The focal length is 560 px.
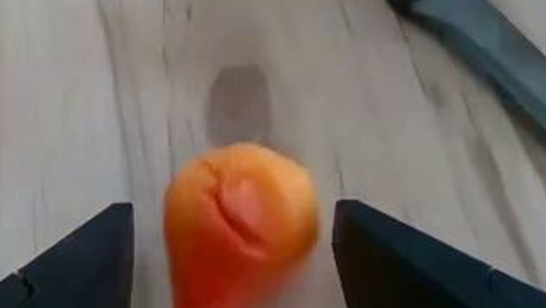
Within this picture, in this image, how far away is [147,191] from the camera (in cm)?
12.7

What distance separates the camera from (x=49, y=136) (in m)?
0.130

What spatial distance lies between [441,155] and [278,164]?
0.050 meters

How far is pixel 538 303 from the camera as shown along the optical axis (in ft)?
0.235

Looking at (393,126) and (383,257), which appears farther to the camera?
(393,126)

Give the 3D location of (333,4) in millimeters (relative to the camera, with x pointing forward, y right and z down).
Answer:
(160, 16, -42)

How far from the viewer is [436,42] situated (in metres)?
0.157

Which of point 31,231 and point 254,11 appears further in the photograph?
point 254,11

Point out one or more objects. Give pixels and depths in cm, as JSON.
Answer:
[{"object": "small orange-red fruit", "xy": [236, 229], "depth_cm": 10.2}]

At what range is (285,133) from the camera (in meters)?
0.139

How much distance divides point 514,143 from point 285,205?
0.069 meters

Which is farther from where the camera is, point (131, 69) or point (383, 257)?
point (131, 69)

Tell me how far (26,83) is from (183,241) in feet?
0.219

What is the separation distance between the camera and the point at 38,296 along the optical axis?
6.5 cm

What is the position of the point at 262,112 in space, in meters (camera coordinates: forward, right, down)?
(0.141, -0.003, -0.010)

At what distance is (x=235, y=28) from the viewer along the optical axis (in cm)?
15.2

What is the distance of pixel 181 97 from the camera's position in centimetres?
14.0

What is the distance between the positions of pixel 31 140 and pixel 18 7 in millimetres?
44
